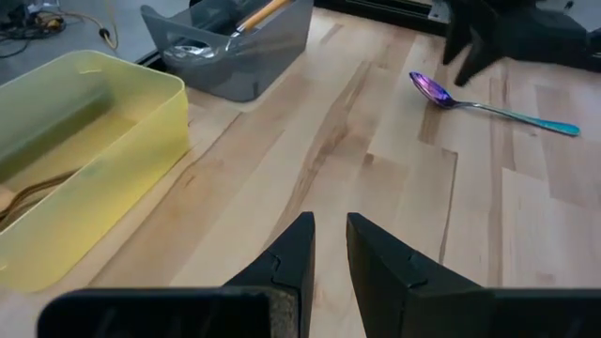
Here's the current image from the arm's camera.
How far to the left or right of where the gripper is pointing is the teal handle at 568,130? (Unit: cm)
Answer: Right by 29.8cm.
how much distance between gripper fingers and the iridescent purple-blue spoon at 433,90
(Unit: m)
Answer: ~0.316m.
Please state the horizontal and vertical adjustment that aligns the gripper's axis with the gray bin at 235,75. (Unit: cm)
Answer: Left by 8.4cm, up by 4.1cm.
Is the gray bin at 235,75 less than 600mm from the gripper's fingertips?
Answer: Yes.
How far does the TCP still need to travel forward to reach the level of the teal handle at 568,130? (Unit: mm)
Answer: ~251mm.
